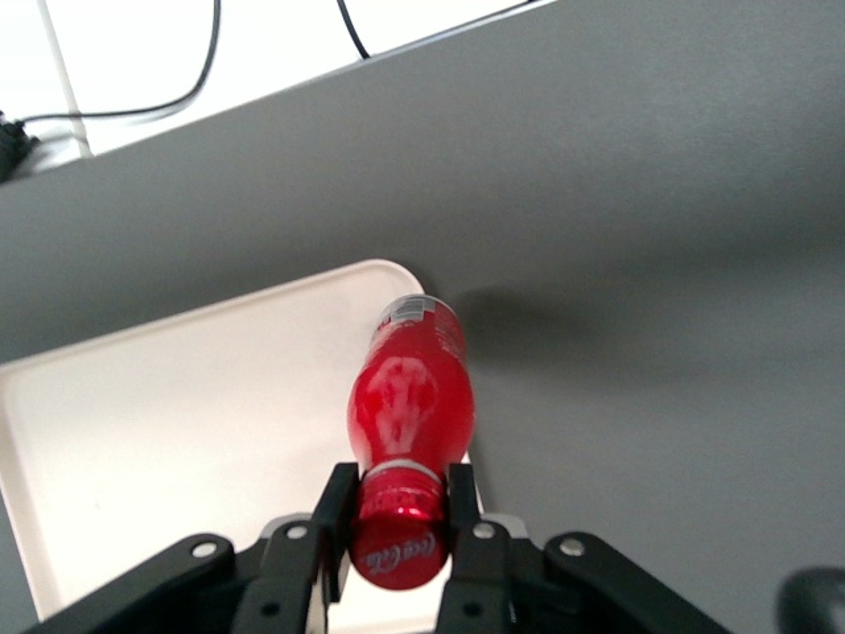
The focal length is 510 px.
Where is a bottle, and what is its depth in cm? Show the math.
Location: (407, 396)
Edges: (350, 442), (469, 442)
Size in the image = 469 − 350 = 119 px
Actual size ≈ 4.2 cm
Depth = focal length × actual size ÷ size in the image = 510 × 4.2 ÷ 119 = 18.0 cm
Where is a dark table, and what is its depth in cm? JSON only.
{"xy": [660, 264], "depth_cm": 33.3}
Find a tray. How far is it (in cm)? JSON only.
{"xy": [159, 436], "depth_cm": 39.2}
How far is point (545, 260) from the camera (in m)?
0.344
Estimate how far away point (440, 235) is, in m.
0.352
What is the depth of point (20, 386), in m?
0.407
